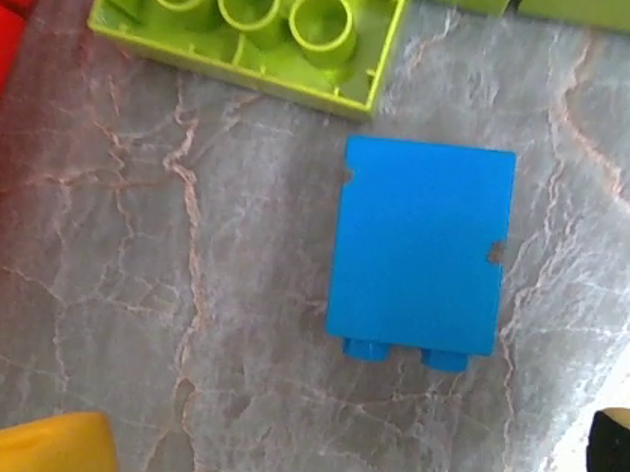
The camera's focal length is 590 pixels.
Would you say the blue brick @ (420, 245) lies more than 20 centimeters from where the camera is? nope
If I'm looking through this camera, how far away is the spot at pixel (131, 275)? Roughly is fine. Approximately 15 centimeters.
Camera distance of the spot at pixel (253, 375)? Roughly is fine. The camera is 15 centimeters from the spot at pixel (253, 375).
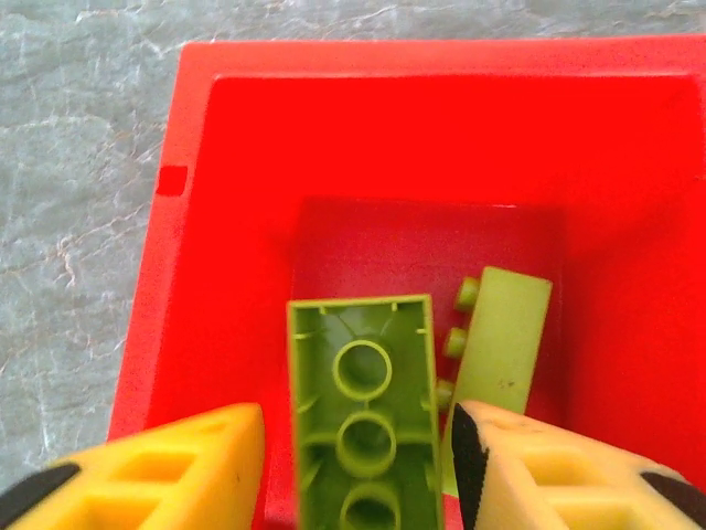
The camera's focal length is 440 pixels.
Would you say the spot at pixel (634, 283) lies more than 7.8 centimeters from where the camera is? yep
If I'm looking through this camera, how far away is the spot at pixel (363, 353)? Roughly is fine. Approximately 9 centimeters.
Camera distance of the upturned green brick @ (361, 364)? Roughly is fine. The camera is 9 centimeters from the upturned green brick @ (361, 364).
